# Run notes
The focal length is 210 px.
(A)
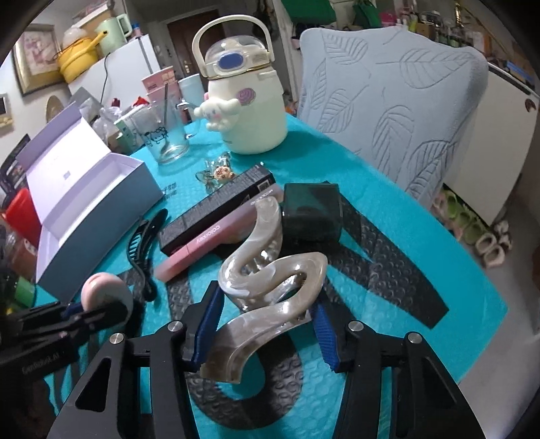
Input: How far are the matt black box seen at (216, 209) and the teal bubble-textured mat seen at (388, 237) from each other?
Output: around 14.5 centimeters
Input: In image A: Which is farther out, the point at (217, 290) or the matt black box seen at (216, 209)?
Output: the matt black box seen at (216, 209)
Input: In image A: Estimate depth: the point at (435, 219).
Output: around 14.6 centimeters
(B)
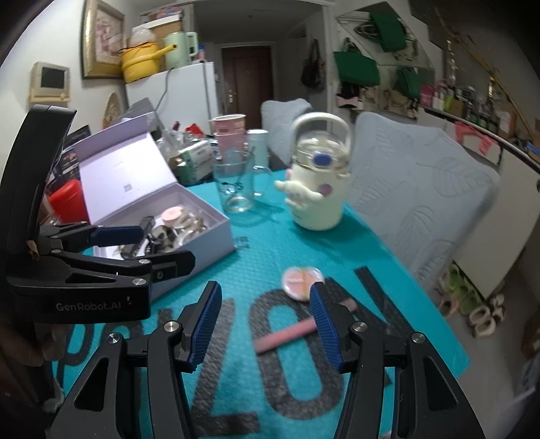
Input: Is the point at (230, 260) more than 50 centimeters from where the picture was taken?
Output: no
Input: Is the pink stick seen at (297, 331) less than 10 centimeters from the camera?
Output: no
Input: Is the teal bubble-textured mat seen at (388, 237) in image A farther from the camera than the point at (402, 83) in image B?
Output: no
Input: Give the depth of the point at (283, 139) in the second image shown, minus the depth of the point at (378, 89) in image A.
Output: 51.0 centimeters
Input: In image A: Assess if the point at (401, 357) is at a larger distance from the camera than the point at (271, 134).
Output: no
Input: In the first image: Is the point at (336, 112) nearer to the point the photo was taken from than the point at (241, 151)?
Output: no
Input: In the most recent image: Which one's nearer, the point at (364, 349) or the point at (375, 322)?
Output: the point at (364, 349)
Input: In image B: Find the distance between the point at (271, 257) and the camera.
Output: around 32.0 centimeters
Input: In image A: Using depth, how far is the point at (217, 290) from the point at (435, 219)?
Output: around 19.3 centimeters
